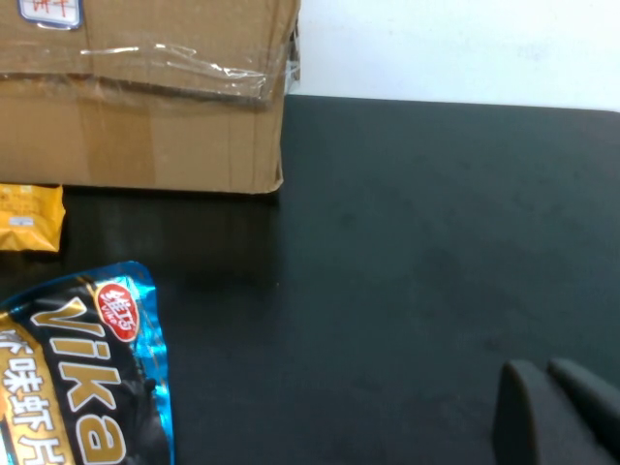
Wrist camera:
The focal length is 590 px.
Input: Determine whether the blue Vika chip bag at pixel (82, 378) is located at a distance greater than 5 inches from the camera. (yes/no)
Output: Yes.
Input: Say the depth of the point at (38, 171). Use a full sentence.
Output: In camera coordinates, the point at (38, 171) has a depth of 18.1 inches.
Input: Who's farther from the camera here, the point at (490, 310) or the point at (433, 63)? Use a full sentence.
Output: Of the point at (490, 310) and the point at (433, 63), the camera is farther from the point at (433, 63).
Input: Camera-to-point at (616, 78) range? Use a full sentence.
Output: Relative to the camera, the point at (616, 78) sits at a depth of 26.5 inches.
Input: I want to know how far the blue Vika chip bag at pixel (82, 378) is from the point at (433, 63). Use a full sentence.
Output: Going straight from the blue Vika chip bag at pixel (82, 378) to the point at (433, 63) covers 19.2 inches.
